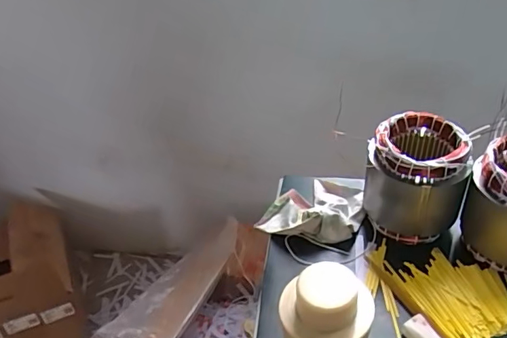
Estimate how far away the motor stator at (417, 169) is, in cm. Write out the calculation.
Endpoints: (416, 111), (416, 243)
Real size ≈ 21.3 cm
Size in the image = 243 - 111 = 132 px
Focal length ≈ 480 px
Distance = focal length * real size / size in the image = 480 * 21.3 / 132 = 77.5 cm
